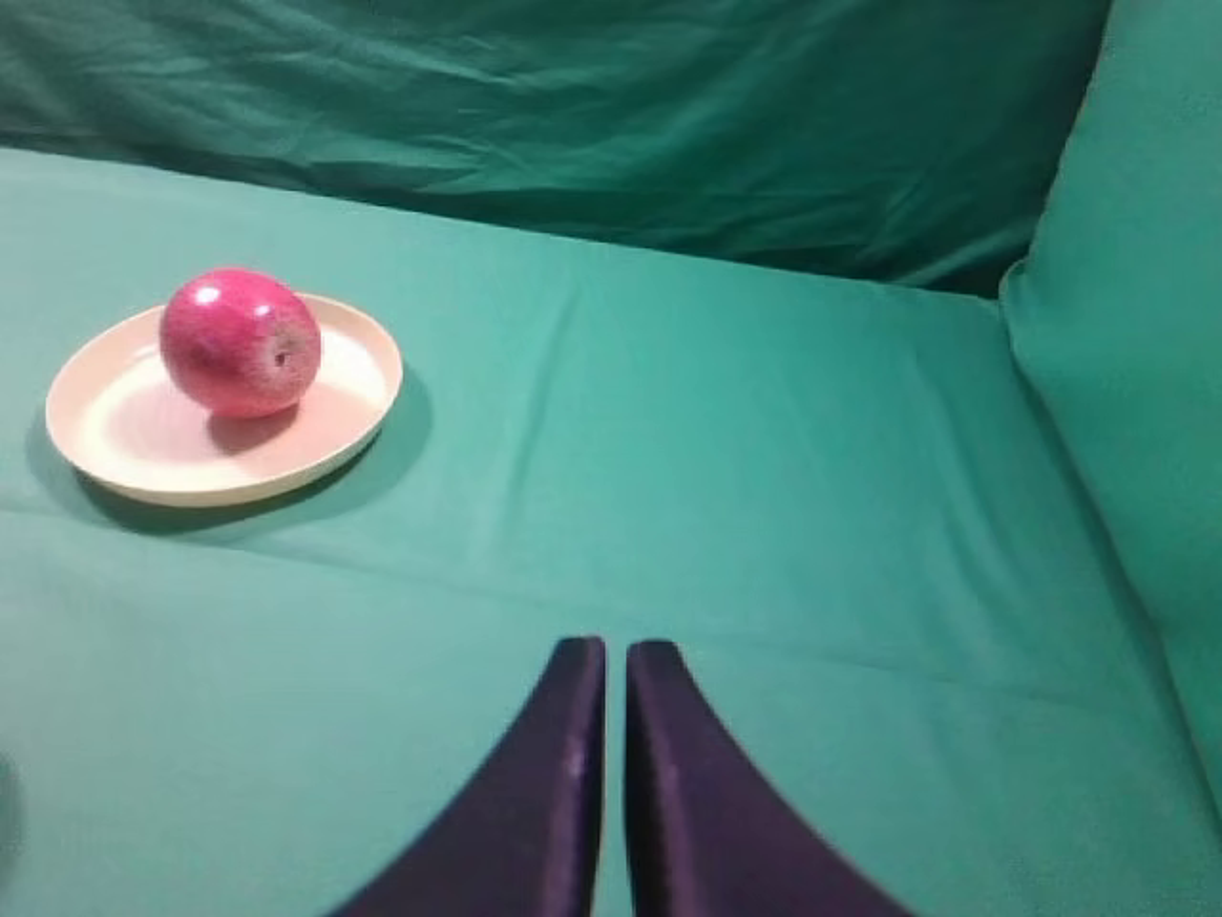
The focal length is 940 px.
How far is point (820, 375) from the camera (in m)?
0.613
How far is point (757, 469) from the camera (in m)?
0.541
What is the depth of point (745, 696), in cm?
42.5
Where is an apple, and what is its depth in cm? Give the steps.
Pixel: (239, 339)
Opposite edges: (194, 400), (285, 285)
Size in the image = √((285 − 194)² + (400 − 285)²) = 147 px
True size ≈ 7.8 cm
Distance from the camera = focal length × true size / size in the image = 940 × 7.8 / 147 = 49.9 cm
